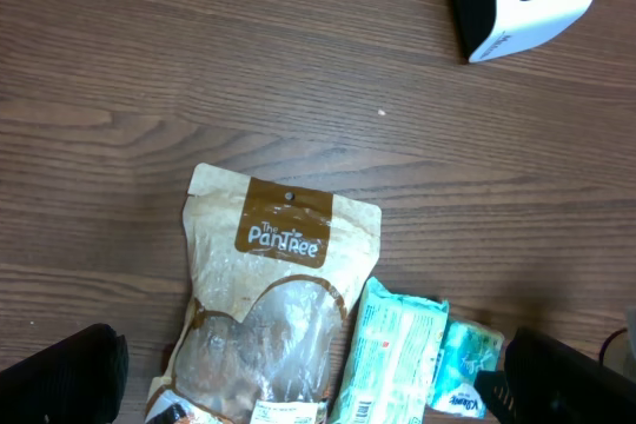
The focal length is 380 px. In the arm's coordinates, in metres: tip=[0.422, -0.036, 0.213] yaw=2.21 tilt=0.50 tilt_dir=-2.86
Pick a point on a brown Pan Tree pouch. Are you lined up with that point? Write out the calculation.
Brown Pan Tree pouch: pixel (285, 240)
Spot straight below the gripper: (256, 262)
Error right in the picture: about 0.021 m
Error up in the picture: about 0.015 m
Picture right, in the arm's axes = (cos(yaw), sin(yaw)) = (cos(2.21), sin(2.21)) = (-0.597, 0.803)
Picture up, in the arm's axes = (-sin(yaw), cos(yaw)) = (-0.803, -0.597)
Move = error right * picture right + error up * picture up = 0.021 * (-0.597, 0.803) + 0.015 * (-0.803, -0.597) = (-0.025, 0.008) m
Goal = tip + move = (0.422, -0.036) + (-0.025, 0.008) = (0.397, -0.028) m
Distance to move = sqrt((-0.025)^2 + 0.008^2) = 0.026 m
Lined up (within 0.02 m)? 0.026 >= 0.02, so no
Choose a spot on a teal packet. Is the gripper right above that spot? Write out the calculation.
Teal packet: pixel (401, 325)
Spot straight below the gripper: (256, 262)
Error right in the picture: about 0.114 m
Error up in the picture: about -0.053 m
Picture right, in the arm's axes = (cos(yaw), sin(yaw)) = (cos(2.21), sin(2.21)) = (-0.597, 0.803)
Picture up, in the arm's axes = (-sin(yaw), cos(yaw)) = (-0.803, -0.597)
Move = error right * picture right + error up * picture up = 0.114 * (-0.597, 0.803) + (-0.053) * (-0.803, -0.597) = (-0.025, 0.123) m
Goal = tip + move = (0.422, -0.036) + (-0.025, 0.123) = (0.397, 0.087) m
Distance to move = sqrt((-0.025)^2 + 0.123^2) = 0.126 m
Lined up (within 0.02 m)? 0.126 >= 0.02, so no
